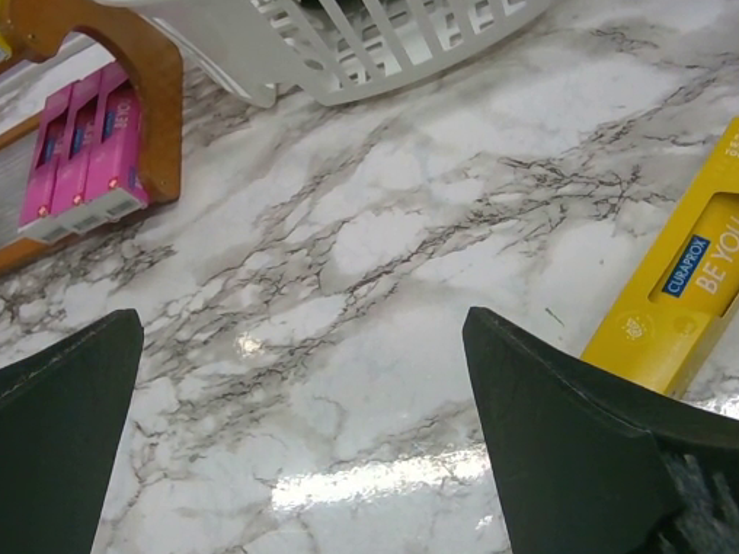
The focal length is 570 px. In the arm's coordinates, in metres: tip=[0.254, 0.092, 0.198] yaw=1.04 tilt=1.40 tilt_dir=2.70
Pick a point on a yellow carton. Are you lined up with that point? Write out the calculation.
Yellow carton: pixel (659, 332)
Spot straight below the gripper: (482, 442)
Offset right in the picture ≈ 0.091 m
Offset up in the picture ≈ 0.030 m
Picture right, in the arm's axes = (cos(yaw), sin(yaw)) = (cos(1.04), sin(1.04)) = (0.506, 0.862)
Picture up, in the arm's axes = (-sin(yaw), cos(yaw)) = (-0.862, 0.506)
Move = offset right · picture right + offset up · picture up = 0.091 · (0.506, 0.862) + 0.030 · (-0.862, 0.506) = (0.020, 0.094) m
New position = tip + move = (0.254, 0.092) + (0.020, 0.094) = (0.274, 0.186) m
Length of the move = √(0.020² + 0.094²) = 0.096 m
Lined up (within 0.02 m)? 0.096 ≥ 0.02, so no
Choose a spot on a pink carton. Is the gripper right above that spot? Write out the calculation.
Pink carton: pixel (117, 194)
Spot straight below the gripper: (482, 442)
Offset right in the picture ≈ -0.237 m
Offset up in the picture ≈ 0.198 m
Picture right, in the arm's axes = (cos(yaw), sin(yaw)) = (cos(1.04), sin(1.04)) = (0.506, 0.862)
Picture up, in the arm's axes = (-sin(yaw), cos(yaw)) = (-0.862, 0.506)
Move = offset right · picture right + offset up · picture up = -0.237 · (0.506, 0.862) + 0.198 · (-0.862, 0.506) = (-0.291, -0.104) m
New position = tip + move = (0.254, 0.092) + (-0.291, -0.104) = (-0.037, -0.012) m
Length of the move = √((-0.291)² + (-0.104)²) = 0.309 m
Lined up (within 0.02 m)? 0.309 ≥ 0.02, so no
